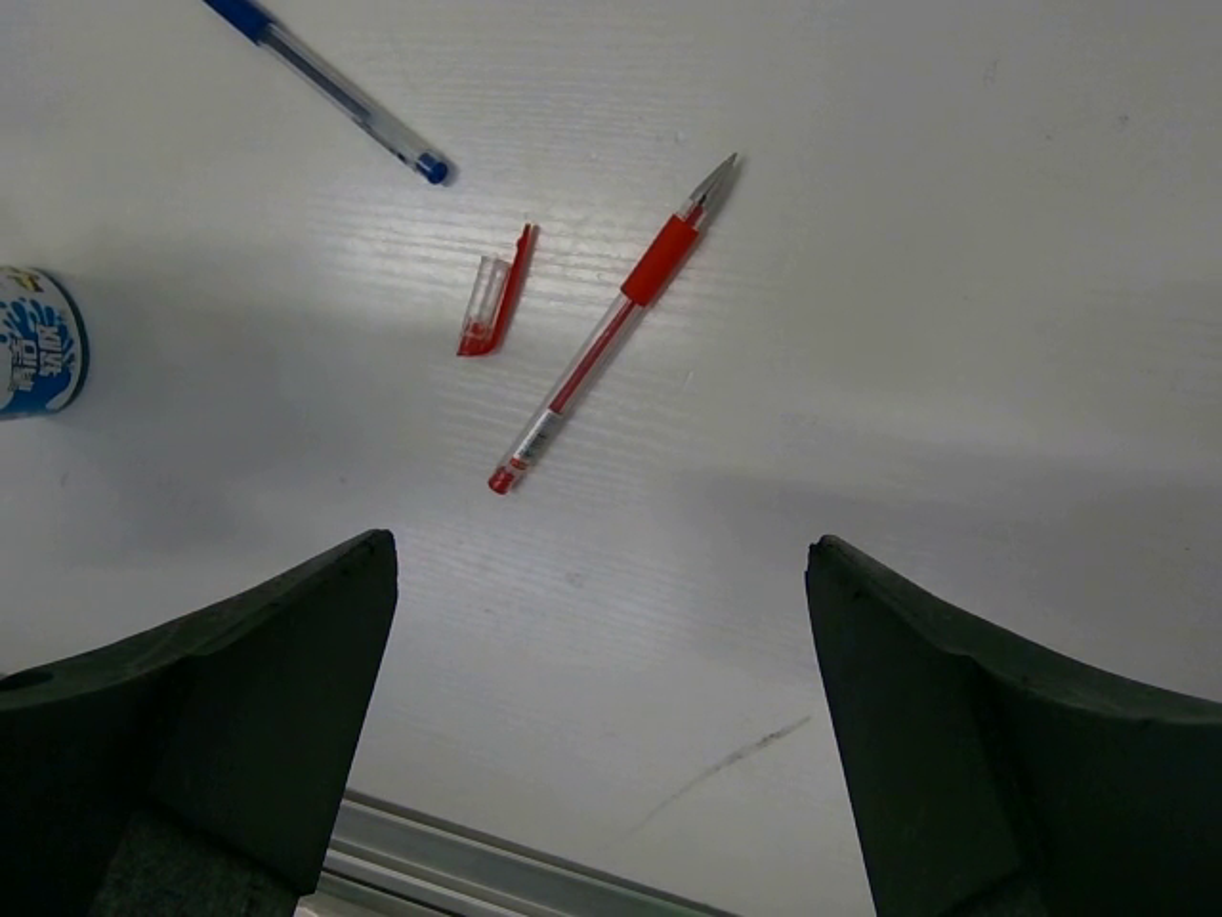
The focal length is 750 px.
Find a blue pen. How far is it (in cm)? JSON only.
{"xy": [384, 125], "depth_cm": 25.6}
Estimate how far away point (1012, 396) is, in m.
0.221
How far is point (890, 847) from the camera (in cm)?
10.2
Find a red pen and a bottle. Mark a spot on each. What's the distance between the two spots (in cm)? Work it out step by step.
Red pen: at (659, 266), depth ≈ 23.6 cm
Bottle: at (44, 344), depth ≈ 29.8 cm
Gap across the image ≈ 24.5 cm
Depth gap = 29.8 − 23.6 = 6.2 cm
Straight-line distance = √(gap across the image² + depth gap²) = √(24.5² + 6.2²) = 25.3 cm
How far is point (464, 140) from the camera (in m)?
0.252
